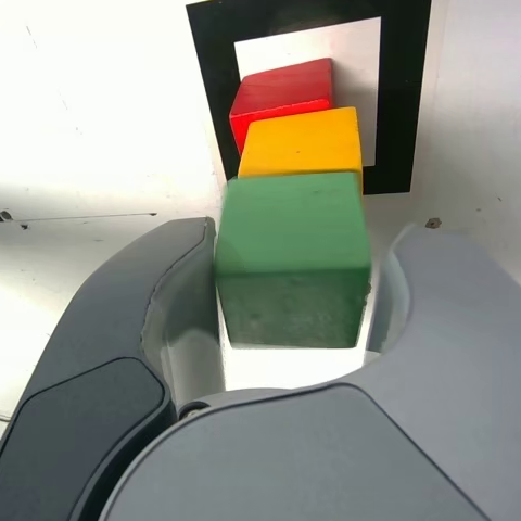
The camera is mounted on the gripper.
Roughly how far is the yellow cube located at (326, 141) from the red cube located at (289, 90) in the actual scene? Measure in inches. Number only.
1.6
